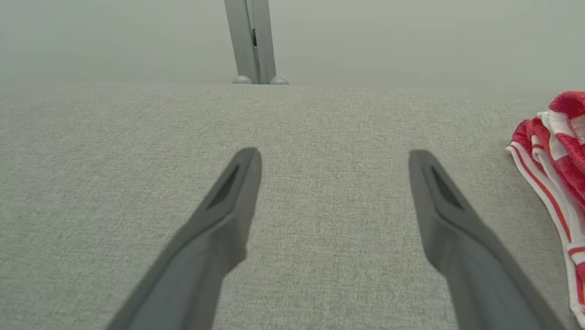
For pixel (298,323) versus pixel (507,284), the deeper object is pixel (298,323).
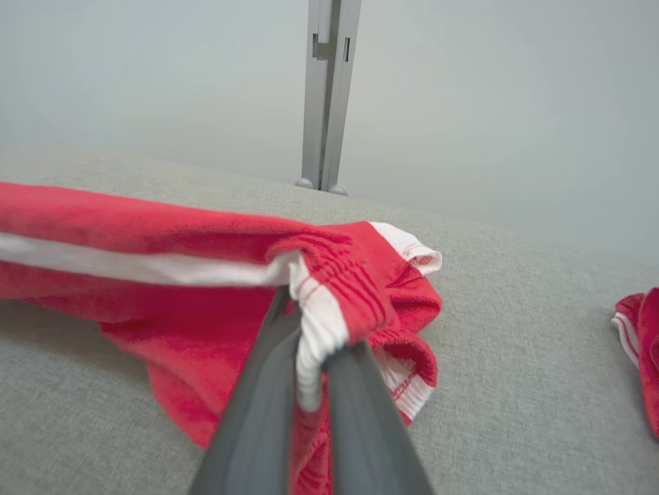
For pixel (33,232) versus pixel (527,35), the deeper object is pixel (527,35).
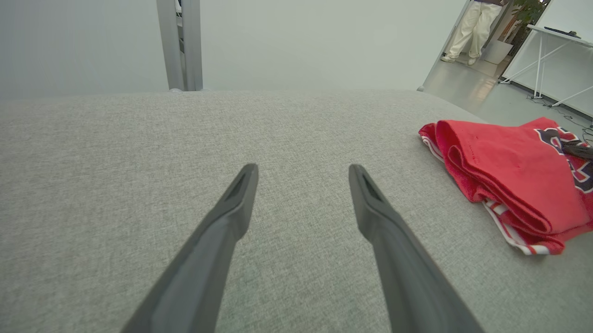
For pixel (472,90) versus pixel (402,174), the deeper object is pixel (472,90).
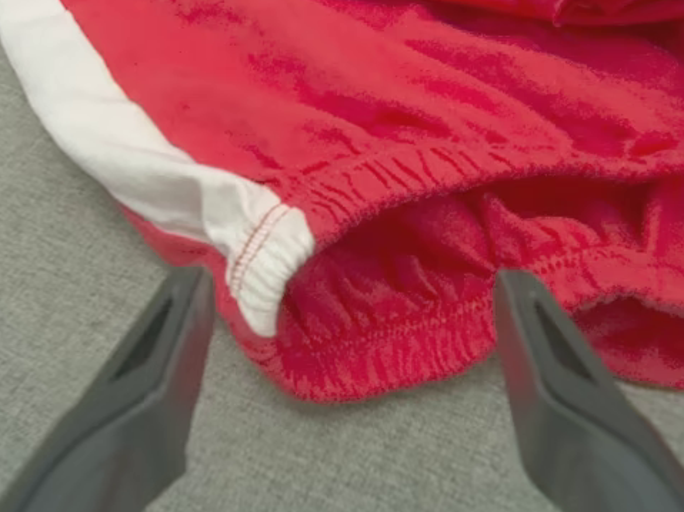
For pixel (93,442) versus pixel (263,76), the deeper object is pixel (263,76).
